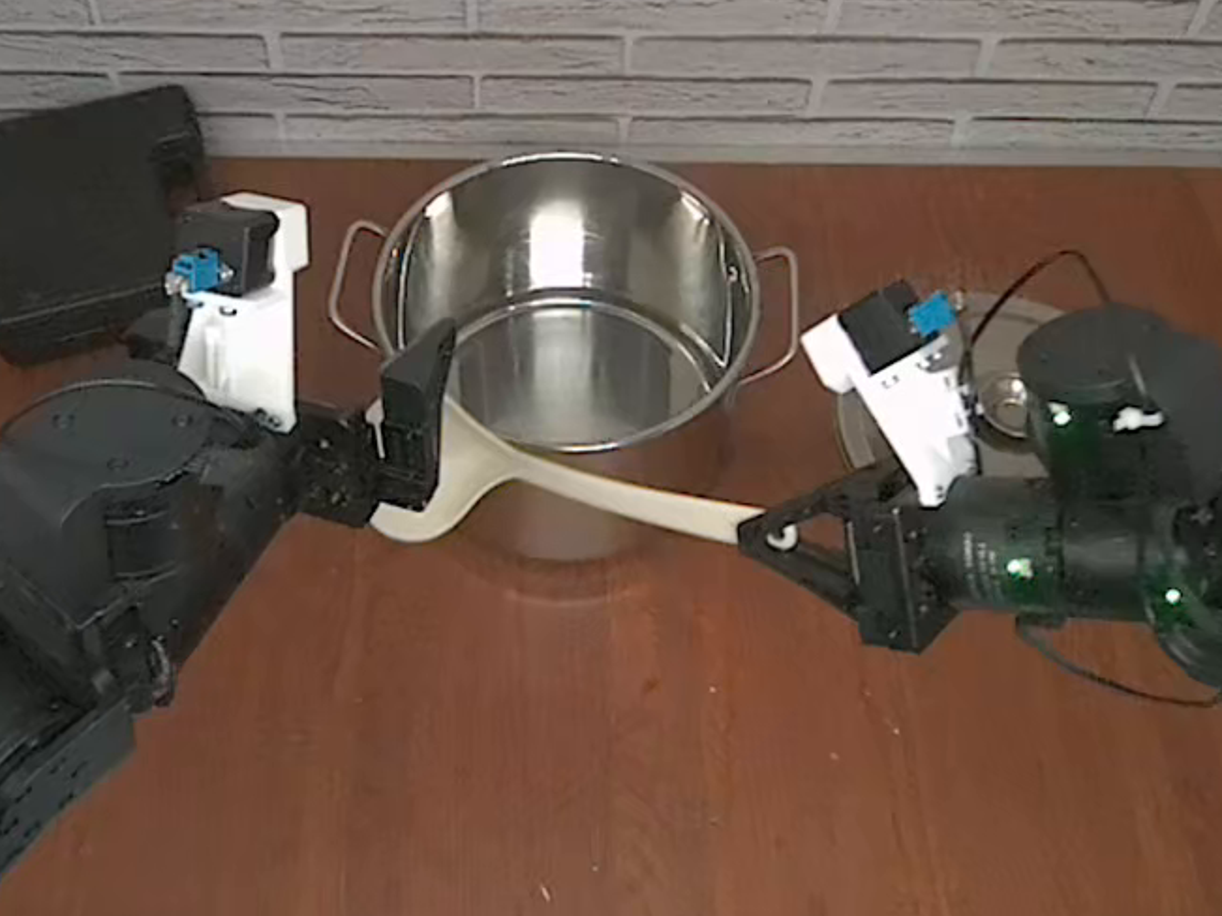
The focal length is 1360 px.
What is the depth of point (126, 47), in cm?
118.8
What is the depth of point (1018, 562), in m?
0.545
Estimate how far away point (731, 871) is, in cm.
84.3
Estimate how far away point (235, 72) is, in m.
1.200
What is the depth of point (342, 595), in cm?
96.7
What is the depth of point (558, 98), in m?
1.212
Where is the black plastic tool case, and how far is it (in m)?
(64, 181), 1.134 m
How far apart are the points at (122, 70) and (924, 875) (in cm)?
90.1
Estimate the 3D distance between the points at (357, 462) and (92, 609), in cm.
12.8
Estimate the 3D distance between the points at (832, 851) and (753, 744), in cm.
8.1
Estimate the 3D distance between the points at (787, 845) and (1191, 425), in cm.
49.2
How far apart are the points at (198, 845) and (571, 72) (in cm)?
68.0
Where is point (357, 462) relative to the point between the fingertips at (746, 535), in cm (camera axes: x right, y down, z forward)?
-17.2, -4.7, -9.3
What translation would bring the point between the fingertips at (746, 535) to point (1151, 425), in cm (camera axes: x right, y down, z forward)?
11.7, -7.0, -17.3
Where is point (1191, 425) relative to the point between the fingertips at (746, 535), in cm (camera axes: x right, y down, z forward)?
12.7, -7.1, -18.1
